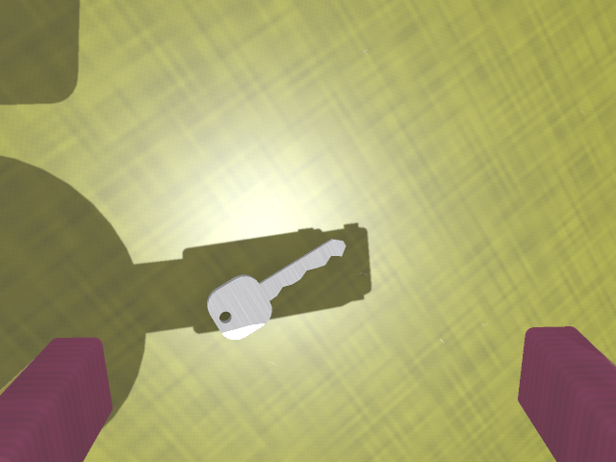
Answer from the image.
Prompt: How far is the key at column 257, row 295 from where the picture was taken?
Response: 17.1 centimetres

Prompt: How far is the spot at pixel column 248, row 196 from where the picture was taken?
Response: 16.9 centimetres

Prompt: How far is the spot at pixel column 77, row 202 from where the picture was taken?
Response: 15.5 centimetres

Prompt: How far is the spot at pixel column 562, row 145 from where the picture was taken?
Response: 20.3 centimetres

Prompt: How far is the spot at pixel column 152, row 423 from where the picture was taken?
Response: 16.9 centimetres

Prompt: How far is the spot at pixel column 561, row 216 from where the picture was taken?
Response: 20.7 centimetres

